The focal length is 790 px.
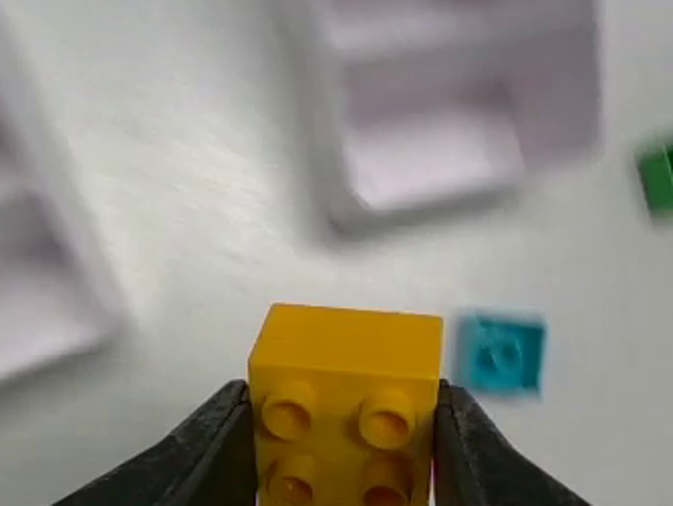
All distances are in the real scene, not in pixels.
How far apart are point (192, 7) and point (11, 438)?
0.635ft

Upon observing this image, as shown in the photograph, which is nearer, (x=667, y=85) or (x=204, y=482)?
(x=204, y=482)

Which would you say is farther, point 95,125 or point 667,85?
point 667,85

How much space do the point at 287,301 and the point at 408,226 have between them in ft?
0.20

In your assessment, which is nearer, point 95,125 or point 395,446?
point 395,446

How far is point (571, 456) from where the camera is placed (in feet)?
1.15

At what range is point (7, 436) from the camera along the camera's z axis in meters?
0.32

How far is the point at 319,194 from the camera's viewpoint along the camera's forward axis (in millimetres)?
346

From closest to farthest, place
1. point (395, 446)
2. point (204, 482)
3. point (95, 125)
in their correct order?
point (204, 482) < point (395, 446) < point (95, 125)

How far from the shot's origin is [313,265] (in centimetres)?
34.3

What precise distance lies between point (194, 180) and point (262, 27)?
7.3cm

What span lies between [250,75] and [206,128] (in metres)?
0.03

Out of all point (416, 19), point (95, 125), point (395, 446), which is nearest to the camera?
point (395, 446)

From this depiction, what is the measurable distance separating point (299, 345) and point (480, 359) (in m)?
0.23

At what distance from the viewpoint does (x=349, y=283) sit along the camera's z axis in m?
0.34

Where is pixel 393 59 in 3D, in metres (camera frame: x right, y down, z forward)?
(0.020, -0.065, 0.272)

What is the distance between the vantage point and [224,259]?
0.34m

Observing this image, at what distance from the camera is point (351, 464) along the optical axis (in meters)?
0.14

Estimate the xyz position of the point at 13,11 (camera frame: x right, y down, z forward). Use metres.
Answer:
(-0.131, -0.098, 0.336)

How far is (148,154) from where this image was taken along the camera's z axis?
1.108ft

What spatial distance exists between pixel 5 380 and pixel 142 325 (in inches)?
2.22

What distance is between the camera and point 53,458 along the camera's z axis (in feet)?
1.05

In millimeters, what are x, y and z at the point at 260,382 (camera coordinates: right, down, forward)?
(-13, 22, 132)
